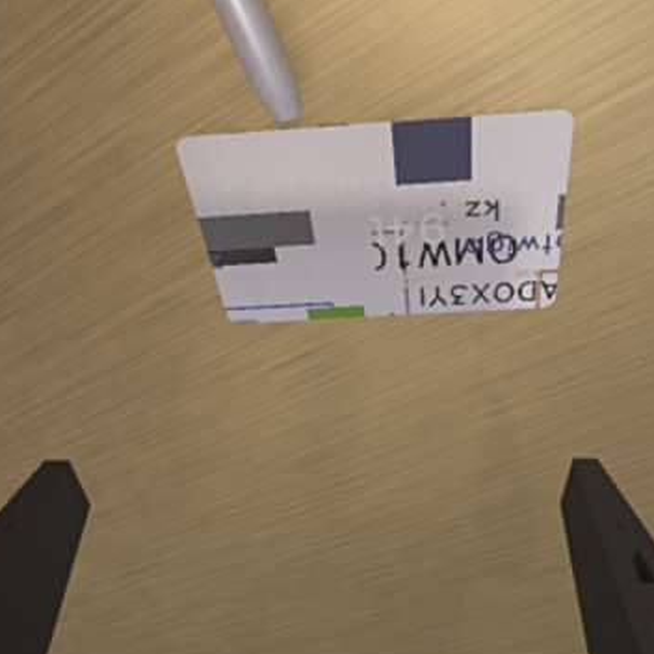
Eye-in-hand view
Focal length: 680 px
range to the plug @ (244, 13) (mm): 122
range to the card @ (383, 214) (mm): 157
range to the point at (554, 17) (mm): 126
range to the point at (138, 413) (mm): 213
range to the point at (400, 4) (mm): 127
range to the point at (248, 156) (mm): 151
